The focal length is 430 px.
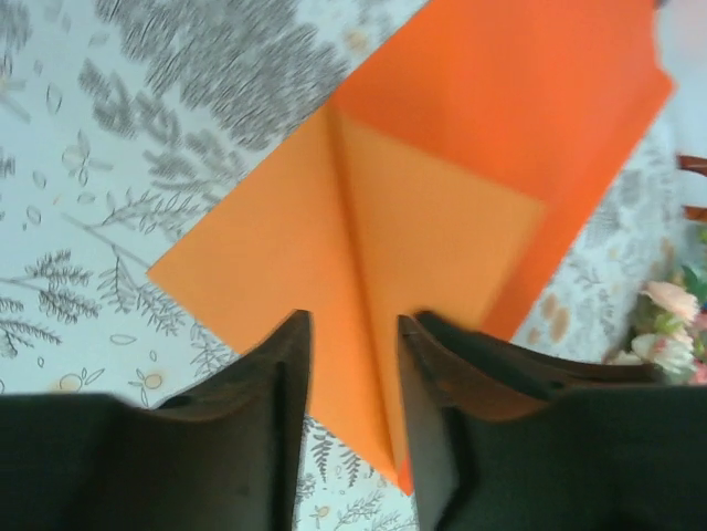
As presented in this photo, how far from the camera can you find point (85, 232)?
19.5 centimetres

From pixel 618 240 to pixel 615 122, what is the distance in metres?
0.155

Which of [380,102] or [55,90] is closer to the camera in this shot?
[55,90]

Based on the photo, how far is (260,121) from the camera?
0.767ft

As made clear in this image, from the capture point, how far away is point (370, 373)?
0.323 m

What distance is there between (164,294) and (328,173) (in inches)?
4.65

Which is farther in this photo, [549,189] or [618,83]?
[618,83]

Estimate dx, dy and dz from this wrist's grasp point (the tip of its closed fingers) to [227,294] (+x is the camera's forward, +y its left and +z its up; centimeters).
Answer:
(9.3, 7.0, 0.3)

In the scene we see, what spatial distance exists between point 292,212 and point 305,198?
12mm

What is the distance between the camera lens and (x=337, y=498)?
0.330m

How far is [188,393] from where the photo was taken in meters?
0.080

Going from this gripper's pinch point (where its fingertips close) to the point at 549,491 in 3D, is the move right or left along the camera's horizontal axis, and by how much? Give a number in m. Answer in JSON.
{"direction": "right", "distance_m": 0.018}

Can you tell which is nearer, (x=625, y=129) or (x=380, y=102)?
(x=380, y=102)

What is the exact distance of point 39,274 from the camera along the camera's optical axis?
18.8 cm

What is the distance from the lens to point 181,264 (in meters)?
0.224

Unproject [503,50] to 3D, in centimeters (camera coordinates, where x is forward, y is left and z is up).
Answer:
(33.7, -12.1, 17.0)

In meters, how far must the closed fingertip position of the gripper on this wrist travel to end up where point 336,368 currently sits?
0.162

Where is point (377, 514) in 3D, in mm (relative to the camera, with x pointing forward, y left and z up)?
(363, -24, -210)

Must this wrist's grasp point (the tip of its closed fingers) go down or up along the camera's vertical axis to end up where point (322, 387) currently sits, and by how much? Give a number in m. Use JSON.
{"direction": "down", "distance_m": 0.065}

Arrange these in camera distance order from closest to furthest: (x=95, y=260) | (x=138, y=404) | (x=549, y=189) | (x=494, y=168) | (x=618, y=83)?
1. (x=95, y=260)
2. (x=138, y=404)
3. (x=494, y=168)
4. (x=549, y=189)
5. (x=618, y=83)

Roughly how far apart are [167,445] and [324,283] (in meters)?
0.236

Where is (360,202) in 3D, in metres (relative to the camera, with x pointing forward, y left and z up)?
(0.269, -0.007, 0.039)

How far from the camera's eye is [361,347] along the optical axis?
312mm

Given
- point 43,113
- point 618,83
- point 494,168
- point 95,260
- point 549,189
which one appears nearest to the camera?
point 43,113

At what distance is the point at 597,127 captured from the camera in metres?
0.441

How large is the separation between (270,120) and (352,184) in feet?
0.209

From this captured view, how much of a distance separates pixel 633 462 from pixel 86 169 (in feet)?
0.716
